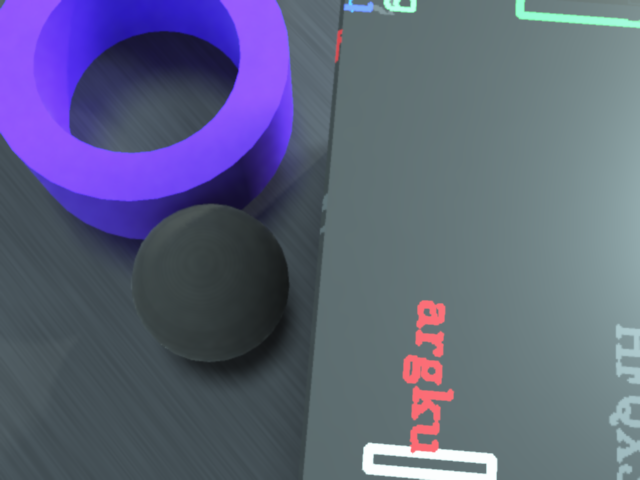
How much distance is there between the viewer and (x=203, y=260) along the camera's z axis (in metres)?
0.30

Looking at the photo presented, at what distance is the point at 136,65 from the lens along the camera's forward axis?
38.5 cm

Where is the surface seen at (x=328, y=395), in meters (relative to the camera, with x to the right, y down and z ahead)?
(0.001, 0.025, 0.146)

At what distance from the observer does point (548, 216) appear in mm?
155

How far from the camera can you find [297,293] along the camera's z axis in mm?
356

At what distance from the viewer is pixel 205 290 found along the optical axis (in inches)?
11.81

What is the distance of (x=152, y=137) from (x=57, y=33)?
5.5 centimetres

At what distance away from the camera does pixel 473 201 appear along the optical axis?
0.510 feet

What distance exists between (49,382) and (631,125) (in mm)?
256

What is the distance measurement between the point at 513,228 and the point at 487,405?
0.100 feet

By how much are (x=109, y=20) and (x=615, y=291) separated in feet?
0.91

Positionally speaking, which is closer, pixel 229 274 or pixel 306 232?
pixel 229 274

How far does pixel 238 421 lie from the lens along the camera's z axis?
1.123 ft

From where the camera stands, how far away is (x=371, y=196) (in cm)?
15.6

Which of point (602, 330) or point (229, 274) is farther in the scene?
point (229, 274)

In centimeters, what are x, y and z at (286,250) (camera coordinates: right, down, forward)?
(-1.3, 0.4, 36.1)

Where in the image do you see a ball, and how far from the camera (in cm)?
[210,282], 30.0 cm

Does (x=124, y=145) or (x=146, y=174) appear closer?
(x=146, y=174)
